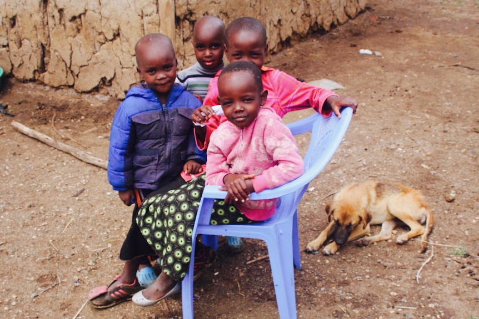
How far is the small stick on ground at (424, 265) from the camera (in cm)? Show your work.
Opposite edges: (434, 247), (415, 281)
True size ≈ 27.0 cm
Size in the image = √((434 - 415)² + (281 - 247)²) = 39 px
Focal length ≈ 450 px
Depth = focal length · true size / size in the image = 450 · 27.0 / 39 = 311.5 cm
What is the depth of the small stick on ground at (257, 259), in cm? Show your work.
Opposite edges: (245, 263), (269, 256)
True size ≈ 18.2 cm
Size in the image = √((269 - 245)² + (263 - 256)²) = 25 px
Depth = focal length · true size / size in the image = 450 · 18.2 / 25 = 327.6 cm
